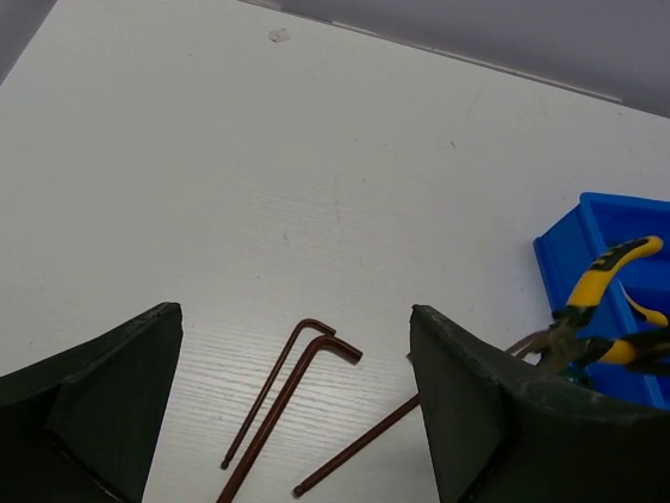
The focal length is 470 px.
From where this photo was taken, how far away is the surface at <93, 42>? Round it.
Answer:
It's roughly 0.53 meters from the lens.
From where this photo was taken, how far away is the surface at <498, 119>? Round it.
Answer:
It's roughly 0.63 meters from the lens.
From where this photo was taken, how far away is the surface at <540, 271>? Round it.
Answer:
It's roughly 0.52 meters from the lens.
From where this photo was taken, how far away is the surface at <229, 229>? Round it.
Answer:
It's roughly 0.45 meters from the lens.
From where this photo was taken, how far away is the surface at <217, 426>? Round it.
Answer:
It's roughly 0.36 meters from the lens.
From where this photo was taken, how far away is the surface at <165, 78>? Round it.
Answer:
It's roughly 0.53 meters from the lens.
